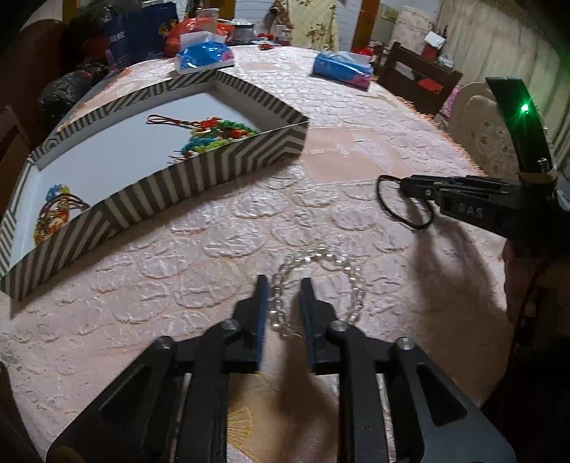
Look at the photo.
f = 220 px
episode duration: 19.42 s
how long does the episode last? 19.42 s
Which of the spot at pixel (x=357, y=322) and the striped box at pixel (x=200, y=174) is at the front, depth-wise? The spot at pixel (x=357, y=322).
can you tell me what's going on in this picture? two black grippers are working over a table with a pale, patterned cloth, one in front and one on the right. there's beaded jewelry on the cloth and more colorful strands in a striped box on the left. chairs, bags and a couple of blue packets are further back.
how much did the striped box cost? i can't tell its price from a photo.
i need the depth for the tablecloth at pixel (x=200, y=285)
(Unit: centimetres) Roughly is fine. Around 12 cm.
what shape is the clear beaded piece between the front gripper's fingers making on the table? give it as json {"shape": "ring"}
